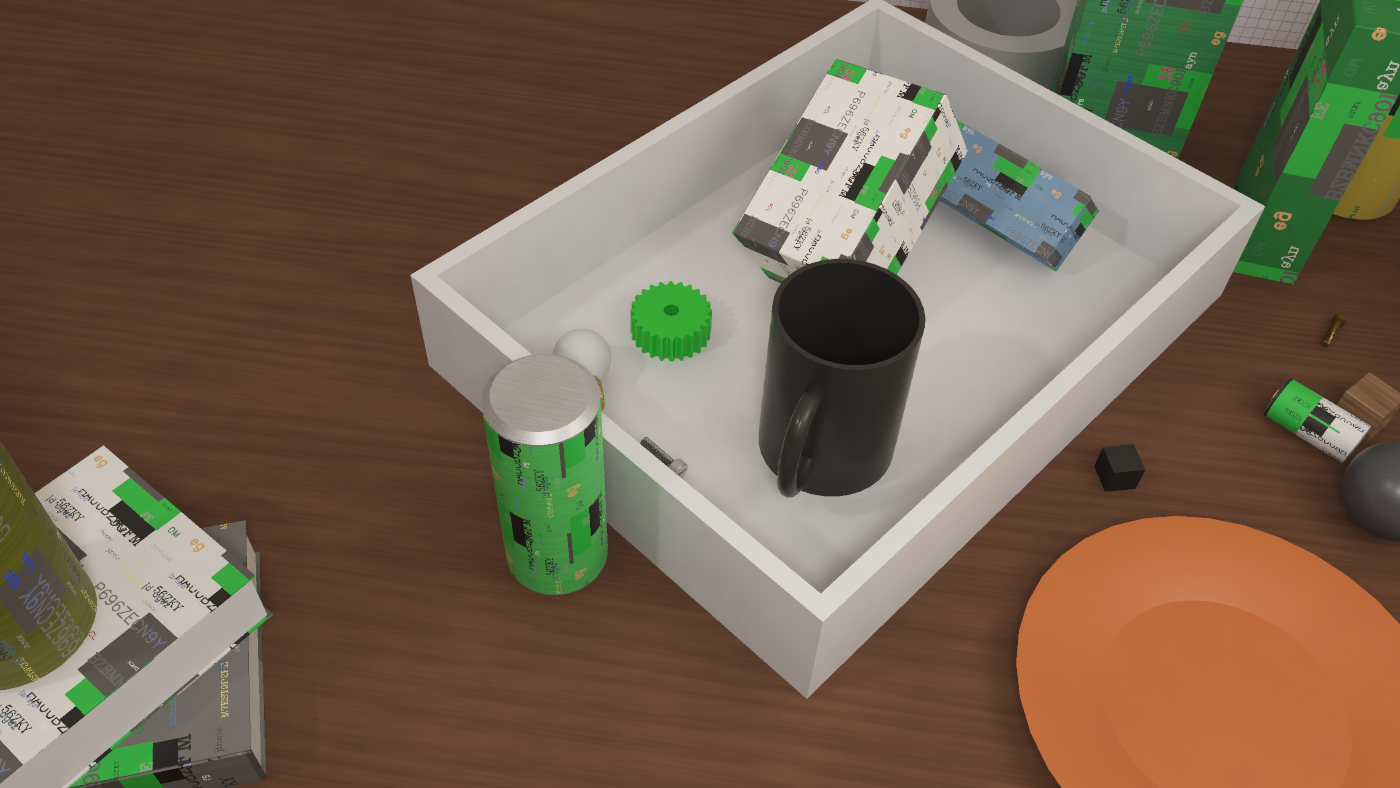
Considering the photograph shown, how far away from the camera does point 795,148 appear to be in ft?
2.419

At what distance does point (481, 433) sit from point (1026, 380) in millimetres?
322

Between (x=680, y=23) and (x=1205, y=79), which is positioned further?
(x=680, y=23)

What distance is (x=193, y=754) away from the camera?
0.552m

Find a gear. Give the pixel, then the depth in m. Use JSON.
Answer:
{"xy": [671, 321], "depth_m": 0.741}

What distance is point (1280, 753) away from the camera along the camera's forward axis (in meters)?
0.596

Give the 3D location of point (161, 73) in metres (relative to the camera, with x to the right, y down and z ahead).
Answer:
(-0.394, -0.234, 0.914)

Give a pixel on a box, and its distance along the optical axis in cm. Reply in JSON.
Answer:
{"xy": [854, 175], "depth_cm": 71.6}

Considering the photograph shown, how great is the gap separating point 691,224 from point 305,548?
0.325m

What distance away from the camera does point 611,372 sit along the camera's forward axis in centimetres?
73.9

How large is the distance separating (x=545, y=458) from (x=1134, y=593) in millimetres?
317

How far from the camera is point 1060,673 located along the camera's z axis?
611 millimetres

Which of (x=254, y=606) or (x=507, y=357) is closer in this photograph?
(x=254, y=606)

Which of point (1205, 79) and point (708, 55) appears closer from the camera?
point (1205, 79)

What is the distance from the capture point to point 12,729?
1.705 ft

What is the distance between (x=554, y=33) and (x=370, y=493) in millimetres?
439

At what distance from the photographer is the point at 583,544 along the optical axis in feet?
2.014

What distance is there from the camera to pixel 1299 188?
754mm

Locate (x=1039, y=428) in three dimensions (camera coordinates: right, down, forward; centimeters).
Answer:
(17.5, 1.8, 64.5)
